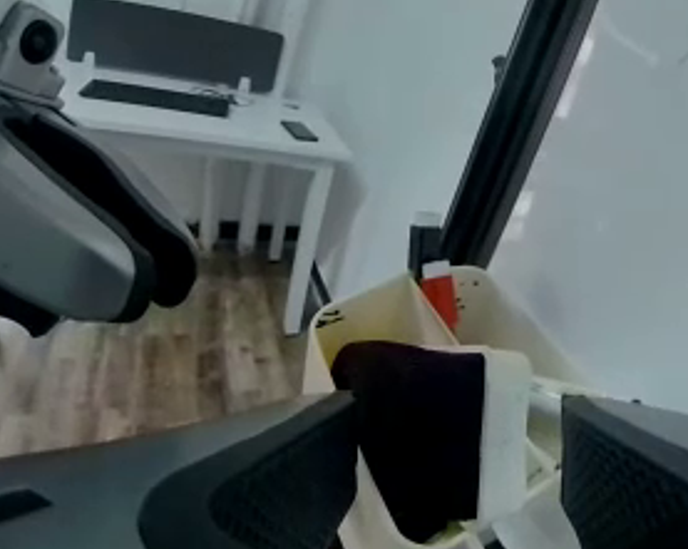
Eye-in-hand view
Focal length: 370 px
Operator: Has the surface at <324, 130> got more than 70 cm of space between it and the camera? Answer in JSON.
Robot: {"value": true}
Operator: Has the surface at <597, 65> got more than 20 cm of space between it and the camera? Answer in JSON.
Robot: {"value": false}
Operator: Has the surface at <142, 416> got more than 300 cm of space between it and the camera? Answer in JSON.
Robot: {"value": false}
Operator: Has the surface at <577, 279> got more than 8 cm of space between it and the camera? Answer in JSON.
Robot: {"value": true}
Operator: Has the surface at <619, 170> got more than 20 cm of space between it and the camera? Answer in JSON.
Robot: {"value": false}
